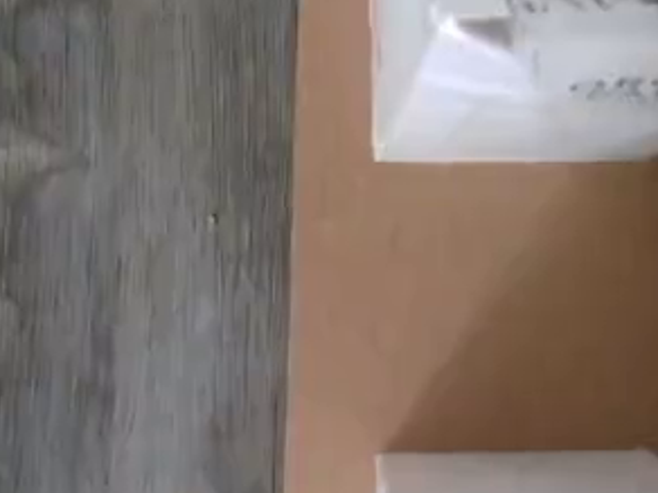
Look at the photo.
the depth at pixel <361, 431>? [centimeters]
32.4cm
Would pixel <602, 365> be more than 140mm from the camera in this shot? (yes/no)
Yes
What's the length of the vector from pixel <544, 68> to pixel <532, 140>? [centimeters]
10.7cm
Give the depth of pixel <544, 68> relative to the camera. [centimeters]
15.4cm
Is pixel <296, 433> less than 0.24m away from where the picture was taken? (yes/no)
No
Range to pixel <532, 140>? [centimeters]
26.0cm
